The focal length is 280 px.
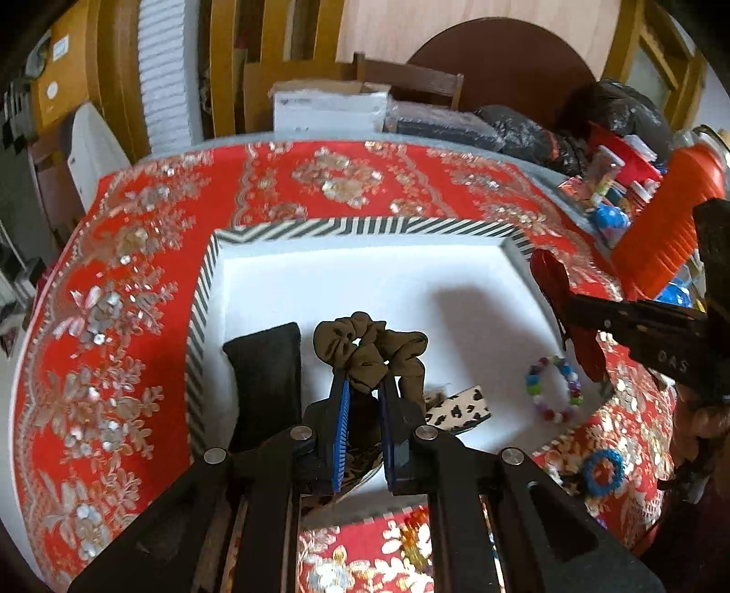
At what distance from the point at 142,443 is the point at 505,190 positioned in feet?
1.981

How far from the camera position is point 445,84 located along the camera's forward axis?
0.706 meters

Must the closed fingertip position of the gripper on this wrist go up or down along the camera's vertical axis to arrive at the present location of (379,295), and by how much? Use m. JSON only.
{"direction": "up", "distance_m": 0.044}

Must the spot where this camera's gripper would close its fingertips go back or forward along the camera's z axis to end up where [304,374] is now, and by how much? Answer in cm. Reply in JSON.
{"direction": "forward", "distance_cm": 6.0}

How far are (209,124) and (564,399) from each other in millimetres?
1333

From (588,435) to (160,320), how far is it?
0.408 m

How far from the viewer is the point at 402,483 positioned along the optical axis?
68mm

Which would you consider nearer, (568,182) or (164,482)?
(164,482)

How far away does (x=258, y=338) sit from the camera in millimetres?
166

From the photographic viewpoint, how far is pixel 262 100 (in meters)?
0.689

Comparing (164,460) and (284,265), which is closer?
(164,460)

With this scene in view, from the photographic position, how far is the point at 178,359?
18.1cm

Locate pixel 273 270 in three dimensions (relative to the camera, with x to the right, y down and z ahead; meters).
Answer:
(-0.082, -0.032, 0.240)

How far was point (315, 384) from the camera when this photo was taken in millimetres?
188

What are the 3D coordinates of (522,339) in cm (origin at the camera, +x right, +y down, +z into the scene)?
(15.1, 3.1, 23.8)

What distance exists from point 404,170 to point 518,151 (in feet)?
1.856

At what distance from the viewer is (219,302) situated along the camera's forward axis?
0.683ft

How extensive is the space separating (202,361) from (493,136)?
2.627 ft

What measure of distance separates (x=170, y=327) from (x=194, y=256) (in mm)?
85

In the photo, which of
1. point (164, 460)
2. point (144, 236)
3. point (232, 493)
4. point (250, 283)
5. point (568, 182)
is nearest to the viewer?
point (232, 493)

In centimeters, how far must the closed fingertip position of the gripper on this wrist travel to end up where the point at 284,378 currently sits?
5.5

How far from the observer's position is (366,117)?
533mm

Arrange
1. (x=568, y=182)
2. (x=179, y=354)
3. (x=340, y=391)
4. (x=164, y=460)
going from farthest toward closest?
(x=568, y=182), (x=179, y=354), (x=164, y=460), (x=340, y=391)

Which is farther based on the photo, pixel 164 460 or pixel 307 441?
pixel 164 460

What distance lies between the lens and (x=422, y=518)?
0.142m

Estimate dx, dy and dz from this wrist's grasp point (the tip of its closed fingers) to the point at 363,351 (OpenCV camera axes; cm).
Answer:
(-0.1, -1.4, 0.1)

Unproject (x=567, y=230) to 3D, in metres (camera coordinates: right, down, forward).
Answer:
(0.373, -0.141, 0.407)
